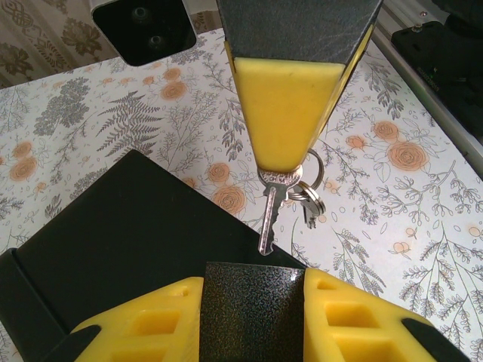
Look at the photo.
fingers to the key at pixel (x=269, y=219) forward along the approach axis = 1.6 cm
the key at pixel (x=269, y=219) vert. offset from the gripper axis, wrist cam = Up: 1.6 cm
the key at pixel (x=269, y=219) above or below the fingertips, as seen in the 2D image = Above
